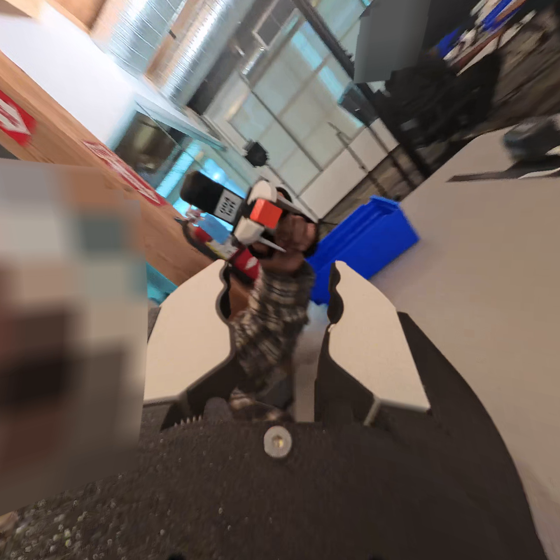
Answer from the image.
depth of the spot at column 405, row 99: 2030mm
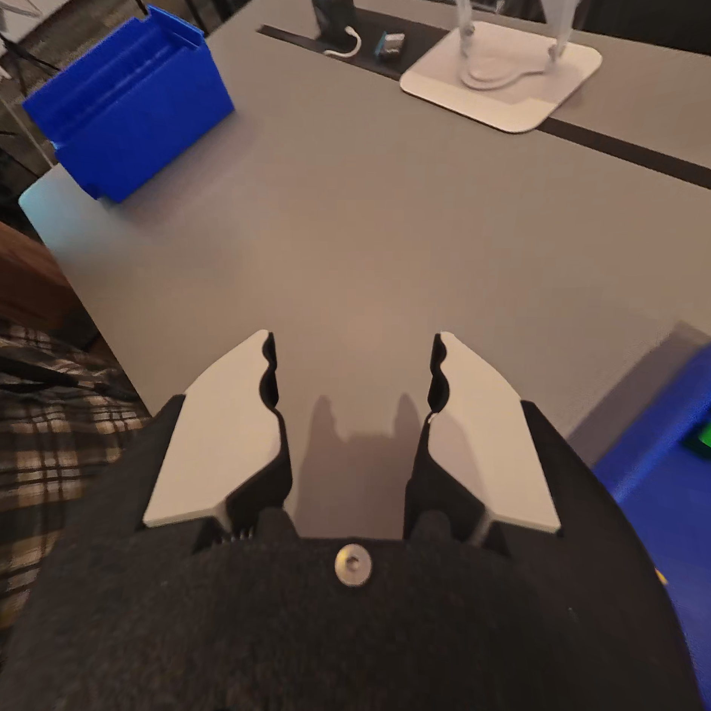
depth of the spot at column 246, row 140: 504mm
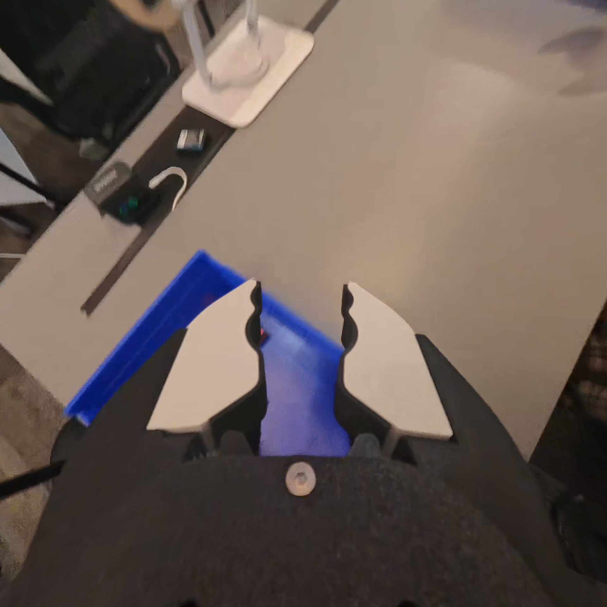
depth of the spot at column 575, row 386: 345mm
